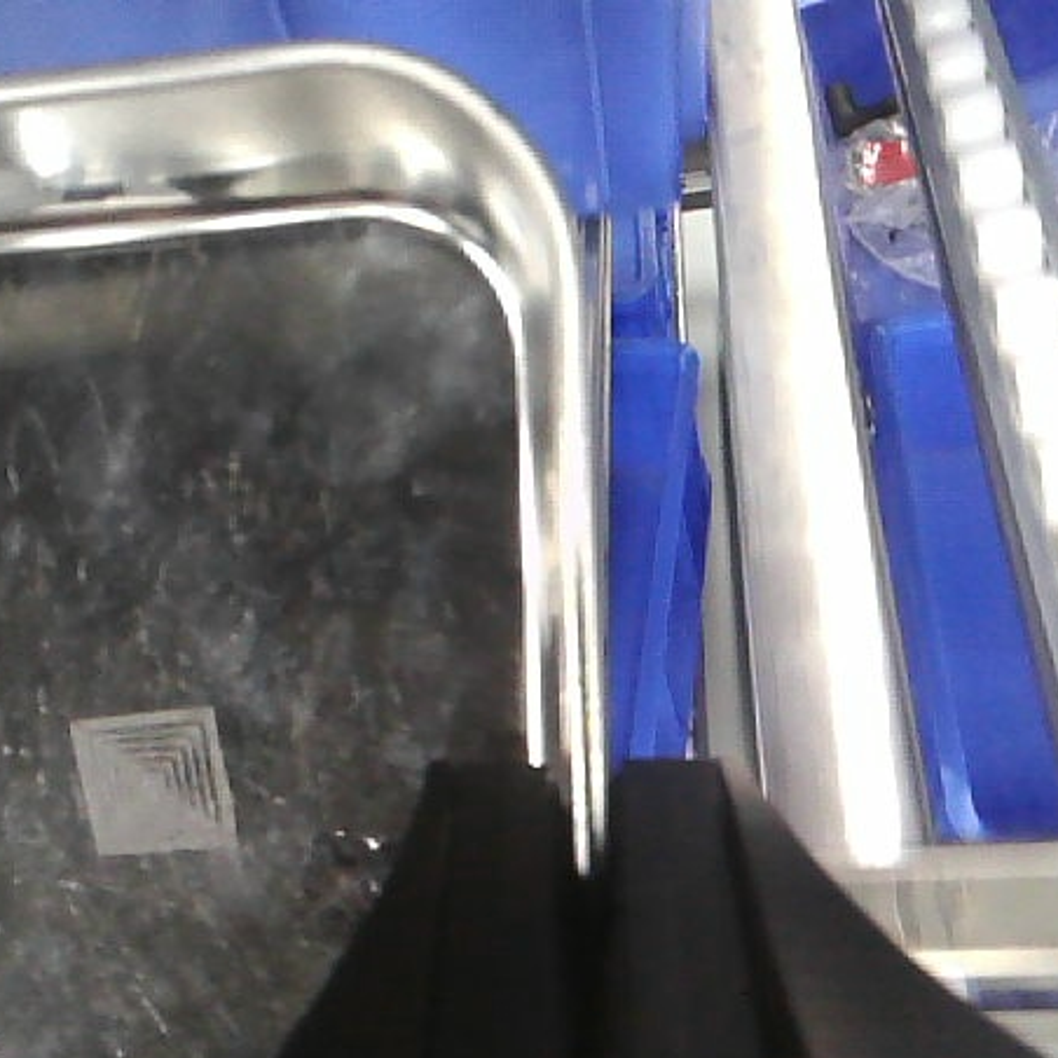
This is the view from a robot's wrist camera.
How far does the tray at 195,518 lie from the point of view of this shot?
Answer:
6.4 inches
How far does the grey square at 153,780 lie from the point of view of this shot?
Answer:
6.1 inches
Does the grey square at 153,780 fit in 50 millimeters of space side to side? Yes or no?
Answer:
yes
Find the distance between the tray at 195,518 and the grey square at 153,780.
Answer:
1.4 inches
